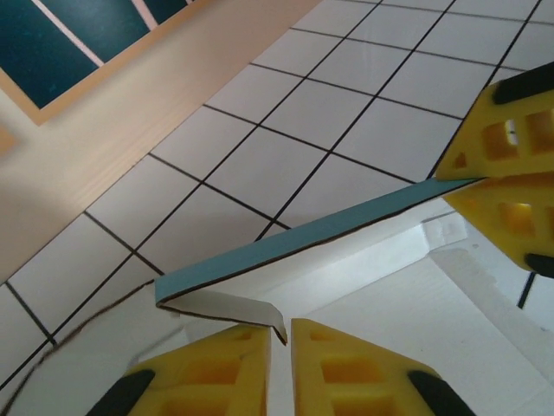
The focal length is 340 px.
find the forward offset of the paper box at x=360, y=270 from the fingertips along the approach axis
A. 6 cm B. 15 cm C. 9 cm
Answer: B
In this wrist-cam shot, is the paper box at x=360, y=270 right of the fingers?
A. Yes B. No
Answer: A
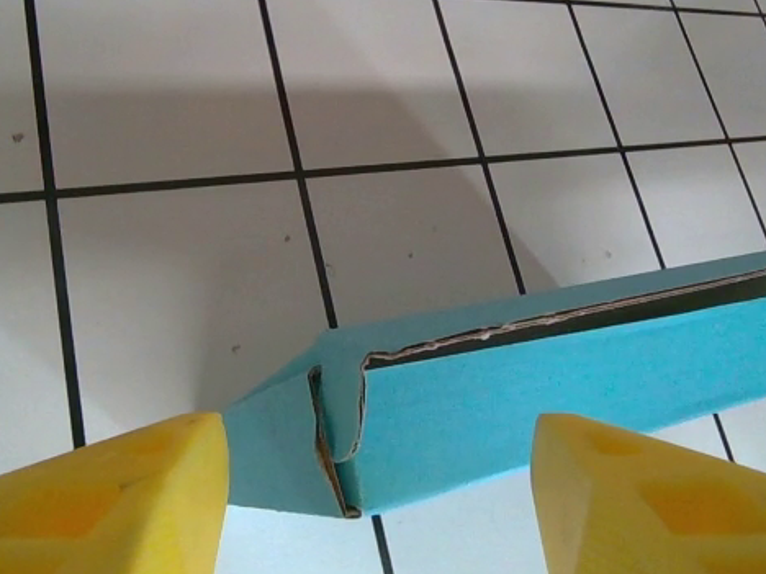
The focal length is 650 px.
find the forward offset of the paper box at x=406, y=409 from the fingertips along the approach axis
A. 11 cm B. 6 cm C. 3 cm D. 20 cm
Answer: C
